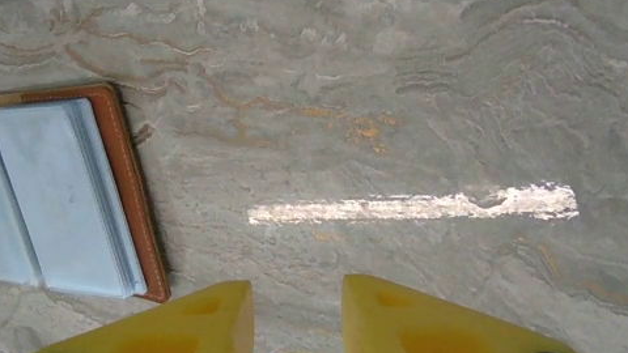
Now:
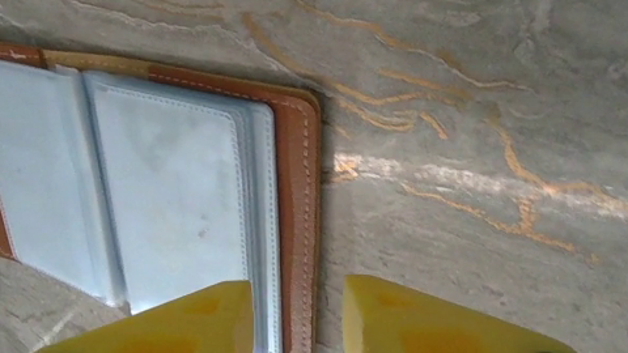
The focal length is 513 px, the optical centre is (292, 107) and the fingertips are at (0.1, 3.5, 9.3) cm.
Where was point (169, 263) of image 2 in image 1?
[59, 231]
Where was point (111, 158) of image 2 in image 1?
[9, 164]
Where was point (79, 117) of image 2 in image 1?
out of view
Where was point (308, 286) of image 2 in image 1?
[143, 221]
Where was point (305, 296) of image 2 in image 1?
[144, 229]
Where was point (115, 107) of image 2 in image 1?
[3, 125]
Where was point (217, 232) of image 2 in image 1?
[79, 195]
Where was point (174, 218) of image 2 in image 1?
[53, 194]
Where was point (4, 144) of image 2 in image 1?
out of view
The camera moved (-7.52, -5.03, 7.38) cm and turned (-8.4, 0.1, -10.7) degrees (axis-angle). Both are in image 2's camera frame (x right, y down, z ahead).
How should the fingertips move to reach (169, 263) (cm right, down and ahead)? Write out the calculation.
Same point in image 1: (59, 231)
Lens distortion: small
With the camera's turn undone = (59, 231) rotated by (8.4, -0.1, 10.7) degrees = (50, 110)
Parallax in y = 110 - 263 = -153 px
Pixels from centre = 110 - 107 = 3 px
Depth = (focal length * move down - pixels from centre * move ahead) / parallax = (513 * (-5.03) - 3 * 7.38) / (-153) = (-2580.39 - 22.14) / (-153) = -2602.53 / (-153) = 17.0 cm
Right of the camera = (x - centre x) * depth / focal length = (169 - 292) * 17.0 / 513 = -4.1 cm
Down from the camera = (y - centre y) * depth / focal length = (263 - 107) * 17.0 / 513 = 5.2 cm
From the fingertips = (right, down, depth) - fingertips = (-4.1, 5.2, 17.0) - (0.1, 3.5, 9.3) = (-4.2, 1.7, 7.7) cm
Between the fingers? no
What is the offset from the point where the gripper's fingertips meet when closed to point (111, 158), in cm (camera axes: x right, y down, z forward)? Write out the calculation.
Same point in image 1: (9, 164)
Lens distortion: small
With the camera's turn undone = (9, 164) rotated by (8.4, -0.1, 10.7) degrees = (9, 35)
Parallax in y = 35 - 158 = -123 px
Pixels from centre = 35 - 107 = -72 px
Depth = (focal length * move down - pixels from centre * move ahead) / parallax = (513 * (-5.03) - (-72) * 7.38) / (-123) = (-2580.39 - (-531.36)) / (-123) = -2049.03 / (-123) = 16.7 cm
Right of the camera = (x - centre x) * depth / focal length = (111 - 292) * 16.7 / 513 = -5.9 cm
Down from the camera = (y - centre y) * depth / focal length = (158 - 107) * 16.7 / 513 = 1.7 cm
From the fingertips = (right, down, depth) - fingertips = (-5.9, 1.7, 16.7) - (0.1, 3.5, 9.3) = (-6.0, -1.8, 7.4) cm
Between the fingers? no
